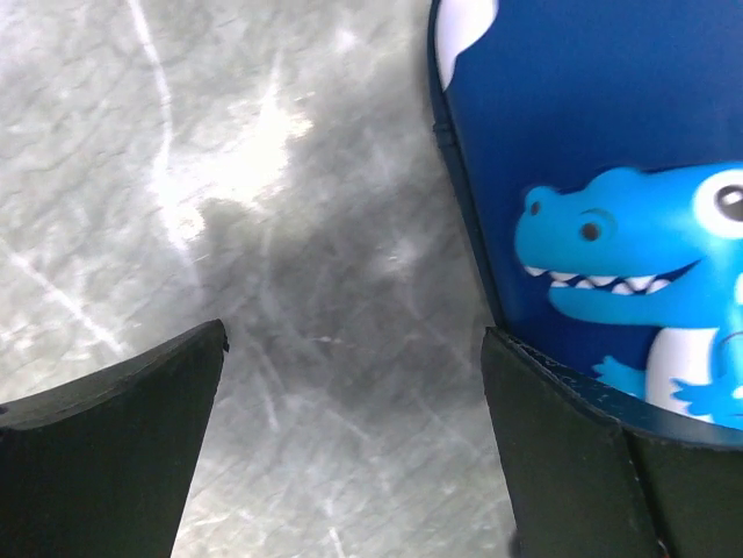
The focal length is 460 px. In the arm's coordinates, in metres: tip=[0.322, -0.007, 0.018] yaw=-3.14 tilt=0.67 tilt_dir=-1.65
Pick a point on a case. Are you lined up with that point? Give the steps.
Case: pixel (605, 140)
Where the gripper would land if lowered straight down: (351, 327)
Offset right in the picture ≈ 0.057 m
Offset up in the picture ≈ 0.060 m
Picture right, in the arm's axes = (cos(yaw), sin(yaw)) = (cos(-3.14), sin(-3.14)) = (-1.000, -0.002)
Picture up, in the arm's axes = (-sin(yaw), cos(yaw)) = (0.002, -1.000)
Move = offset right × picture right + offset up × picture up = 0.057 × (-1.000, -0.002) + 0.060 × (0.002, -1.000) = (-0.057, -0.060) m
Goal = tip + move = (0.322, -0.007) + (-0.057, -0.060) = (0.265, -0.067) m
Length of the move = √((-0.057)² + (-0.060)²) = 0.083 m
Lined up (within 0.02 m)? 0.083 ≥ 0.02, so no
